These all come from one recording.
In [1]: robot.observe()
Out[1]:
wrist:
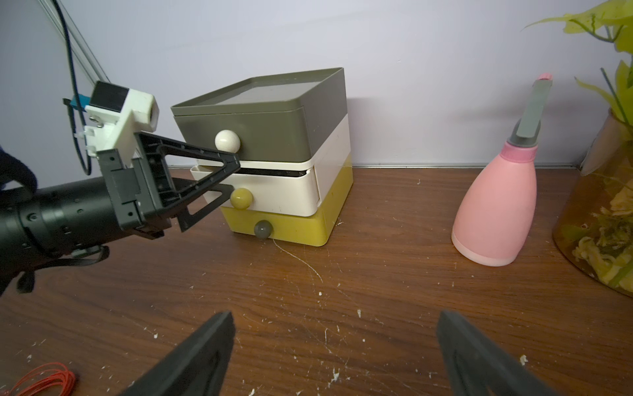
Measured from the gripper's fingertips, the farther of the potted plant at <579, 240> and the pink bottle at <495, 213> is the potted plant.
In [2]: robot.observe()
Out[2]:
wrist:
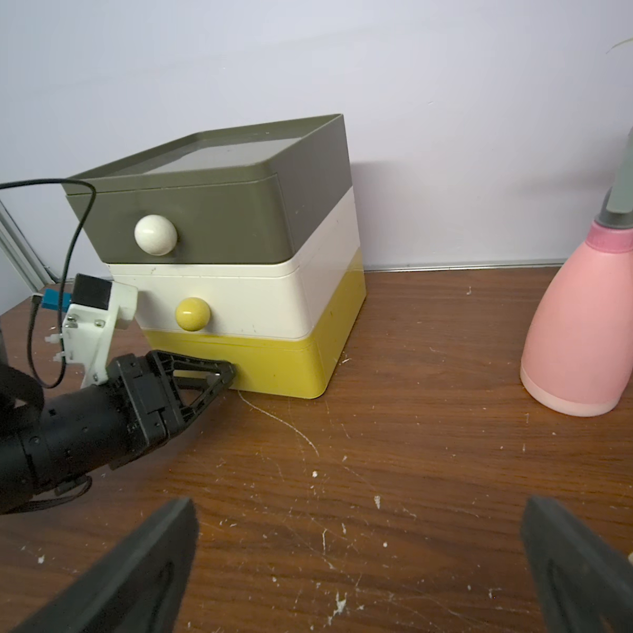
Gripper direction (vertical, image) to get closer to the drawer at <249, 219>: up.
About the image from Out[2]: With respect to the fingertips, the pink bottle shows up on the right side of the frame.
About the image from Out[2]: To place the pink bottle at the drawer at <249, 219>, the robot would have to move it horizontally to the left in the image.
